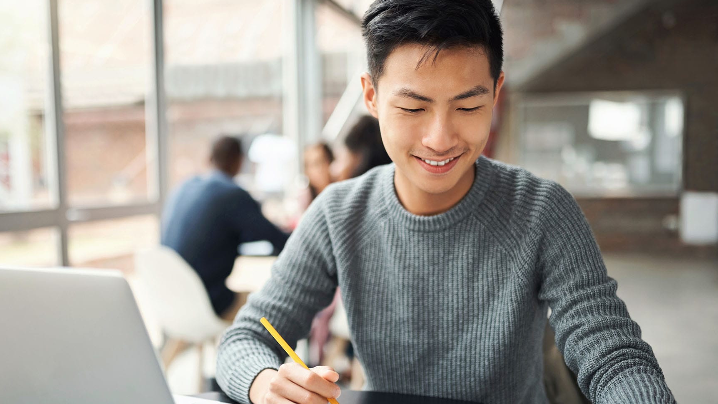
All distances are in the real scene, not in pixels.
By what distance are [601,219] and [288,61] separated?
4671mm

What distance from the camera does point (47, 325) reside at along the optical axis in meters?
0.63

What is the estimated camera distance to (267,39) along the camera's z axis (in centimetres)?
461

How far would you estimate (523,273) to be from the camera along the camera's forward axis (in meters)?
1.02

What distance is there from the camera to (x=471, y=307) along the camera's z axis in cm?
105

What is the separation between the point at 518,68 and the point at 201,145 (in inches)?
167

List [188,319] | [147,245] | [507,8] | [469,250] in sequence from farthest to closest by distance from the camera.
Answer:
[507,8] → [147,245] → [188,319] → [469,250]

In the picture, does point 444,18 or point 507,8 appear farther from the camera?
point 507,8

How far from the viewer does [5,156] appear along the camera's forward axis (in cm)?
233

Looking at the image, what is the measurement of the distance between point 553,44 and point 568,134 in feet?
4.92

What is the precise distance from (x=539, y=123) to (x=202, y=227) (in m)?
5.95

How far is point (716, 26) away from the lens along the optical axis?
6939 mm

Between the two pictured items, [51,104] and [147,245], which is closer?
[51,104]

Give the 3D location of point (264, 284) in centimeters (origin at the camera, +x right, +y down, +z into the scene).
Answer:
(-18, 16, 114)

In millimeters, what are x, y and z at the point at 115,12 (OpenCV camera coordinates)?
(-1237, -963, 2961)

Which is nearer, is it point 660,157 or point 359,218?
point 359,218

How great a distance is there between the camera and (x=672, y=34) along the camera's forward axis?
713cm

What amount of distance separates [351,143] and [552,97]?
18.5ft

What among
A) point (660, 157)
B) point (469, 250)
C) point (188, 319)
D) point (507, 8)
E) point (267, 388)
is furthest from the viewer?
point (660, 157)

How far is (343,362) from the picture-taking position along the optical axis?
3117mm

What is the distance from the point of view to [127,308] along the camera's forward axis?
1.99 ft

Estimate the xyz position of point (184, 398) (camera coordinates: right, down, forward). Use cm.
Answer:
(-27, 31, 92)

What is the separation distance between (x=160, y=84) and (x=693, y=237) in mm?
6568
